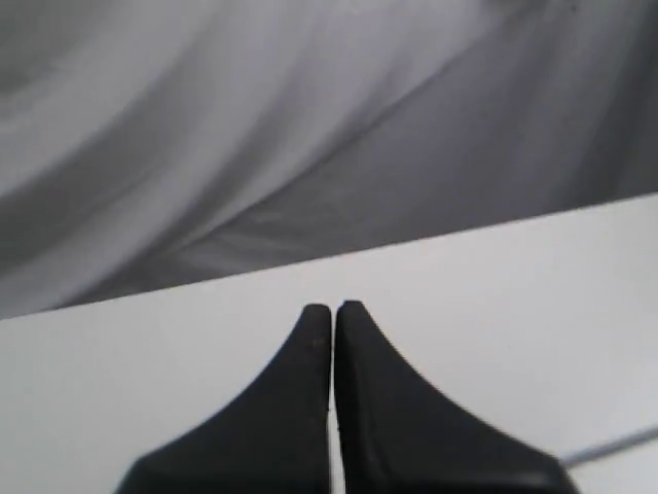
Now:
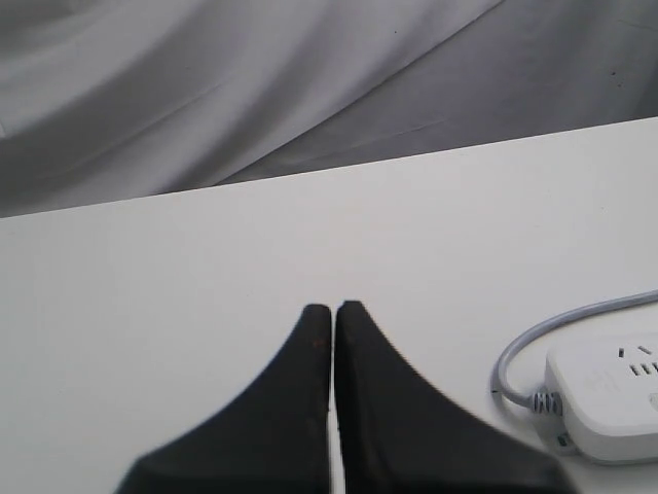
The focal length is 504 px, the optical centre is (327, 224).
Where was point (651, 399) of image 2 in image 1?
out of view
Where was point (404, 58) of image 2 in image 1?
[368, 121]
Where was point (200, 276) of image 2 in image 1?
[183, 408]
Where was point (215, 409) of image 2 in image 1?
out of view
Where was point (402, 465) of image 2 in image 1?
on the gripper
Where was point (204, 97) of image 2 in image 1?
[172, 166]
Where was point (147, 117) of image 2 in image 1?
[115, 188]
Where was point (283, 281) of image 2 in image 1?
hidden
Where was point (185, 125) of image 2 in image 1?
[154, 193]
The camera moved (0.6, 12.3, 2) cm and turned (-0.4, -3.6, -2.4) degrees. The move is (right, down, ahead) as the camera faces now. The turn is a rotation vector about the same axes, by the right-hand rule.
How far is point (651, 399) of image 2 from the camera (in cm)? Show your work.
Match in image 1: out of view, so can't triangulate
Depth by eye: about 27.2 cm
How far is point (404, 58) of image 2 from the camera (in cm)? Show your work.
Match in image 1: (368, 121)
Lens distortion: small
Corrected for the turn = (368, 121) rotated by (0.4, 3.6, 2.4) degrees = (405, 119)
Parallax in y = 119 - 58 = 61 px
Pixels from centre = 119 - 224 = -105 px
Depth = (focal length * move down - pixels from centre * move ahead) / parallax = (504 * 12.3 - (-105) * 2) / 61 = (6199.2 - (-210)) / 61 = 6409.2 / 61 = 105.1 cm
